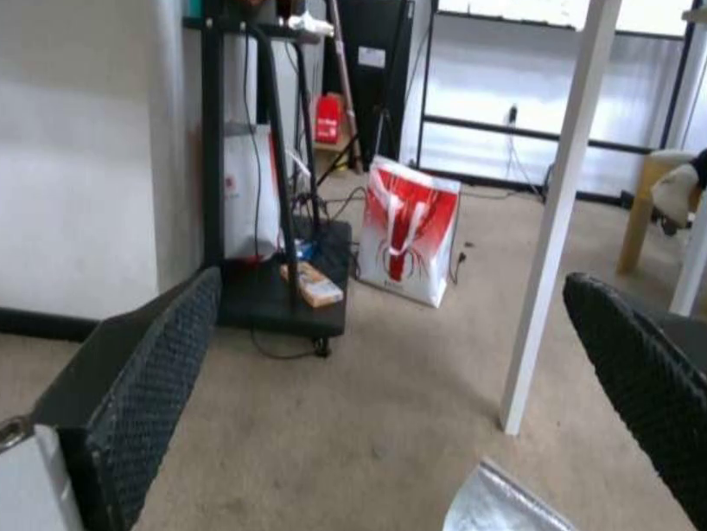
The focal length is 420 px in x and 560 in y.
Prompt: Range to the point at (6, 89)? Use a full sentence.
Response: The point at (6, 89) sits 82.4 cm from the camera.

Prompt: If you measured from the camera, would the point at (429, 405) or the point at (122, 488) be closer? Use a full sentence.
Response: From the camera's viewpoint, the closer of the point at (429, 405) and the point at (122, 488) is the point at (122, 488).

Prompt: distance between the point at (122, 488) and the point at (288, 30)? Use a full sentence.
Response: The segment joining the point at (122, 488) and the point at (288, 30) has a length of 97.6 cm.

Prompt: closer one? the point at (387, 24) / the point at (415, 440)
Use a full sentence.
Response: Of the point at (387, 24) and the point at (415, 440), the shallower in depth is the point at (415, 440).

Prompt: What's the distance to the point at (288, 30) from the camera position? Use a full sentence.
Response: The depth of the point at (288, 30) is 94.3 cm.

Prompt: Is the point at (255, 312) less than 130 cm away from where the picture was taken? Reply YES or NO.
Response: YES

